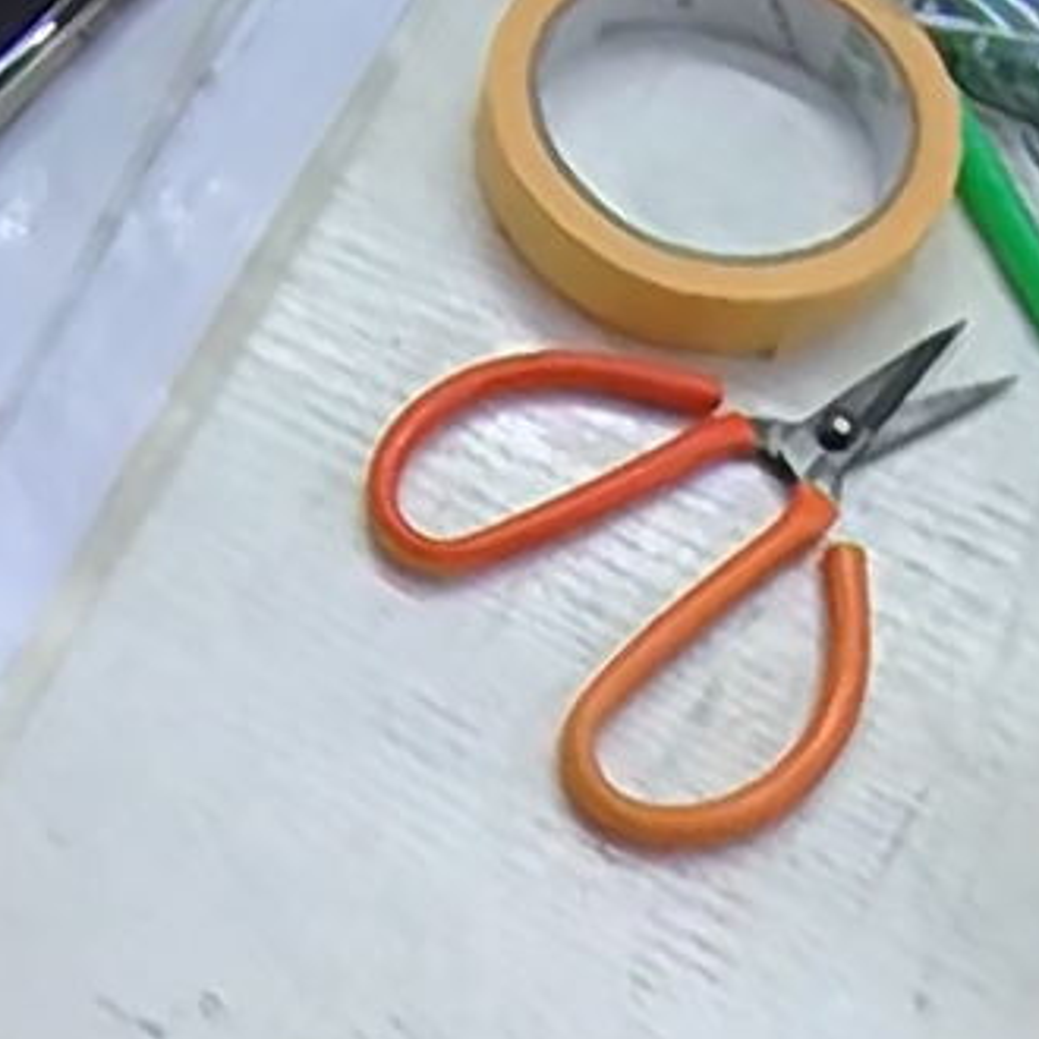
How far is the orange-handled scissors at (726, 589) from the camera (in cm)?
35.8
